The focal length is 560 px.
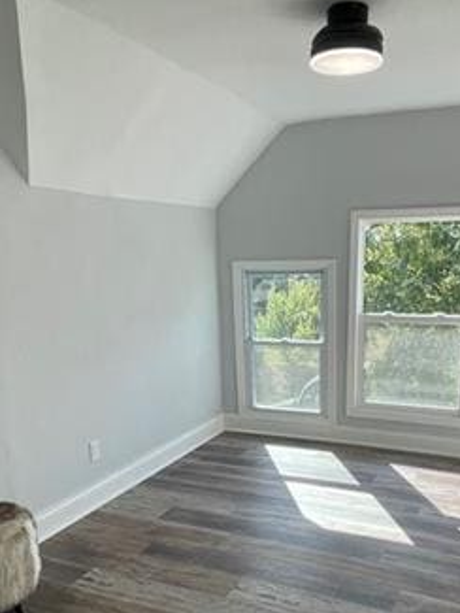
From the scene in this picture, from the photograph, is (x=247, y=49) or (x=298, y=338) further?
(x=298, y=338)

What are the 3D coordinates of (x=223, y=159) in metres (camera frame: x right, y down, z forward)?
(-0.03, -0.97, 4.24)

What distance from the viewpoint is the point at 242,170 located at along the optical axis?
4.57 m

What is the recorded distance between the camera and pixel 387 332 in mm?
4243

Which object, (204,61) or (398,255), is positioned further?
(398,255)

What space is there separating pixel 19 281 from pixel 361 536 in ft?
7.15

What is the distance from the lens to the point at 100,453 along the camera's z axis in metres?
3.38

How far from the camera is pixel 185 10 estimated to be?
249 centimetres

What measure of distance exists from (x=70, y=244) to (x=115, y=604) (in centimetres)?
188

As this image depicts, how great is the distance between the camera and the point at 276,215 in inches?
179

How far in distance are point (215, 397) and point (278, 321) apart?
32.7 inches

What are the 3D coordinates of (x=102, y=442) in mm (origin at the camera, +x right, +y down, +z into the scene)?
(-771, 865, 3394)

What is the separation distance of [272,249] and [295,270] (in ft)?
0.79

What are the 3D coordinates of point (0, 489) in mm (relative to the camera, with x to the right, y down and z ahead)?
(-1115, 920, 2692)

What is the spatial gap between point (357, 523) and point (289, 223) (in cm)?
237

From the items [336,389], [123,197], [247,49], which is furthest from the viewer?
[336,389]

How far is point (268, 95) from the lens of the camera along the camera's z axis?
147 inches

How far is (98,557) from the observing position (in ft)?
8.84

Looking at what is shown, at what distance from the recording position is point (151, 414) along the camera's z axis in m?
3.88

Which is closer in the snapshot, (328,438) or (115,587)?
(115,587)

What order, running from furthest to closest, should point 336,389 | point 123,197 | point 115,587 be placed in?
point 336,389
point 123,197
point 115,587

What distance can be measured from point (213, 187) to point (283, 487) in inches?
90.0

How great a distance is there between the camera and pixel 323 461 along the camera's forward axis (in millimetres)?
3990
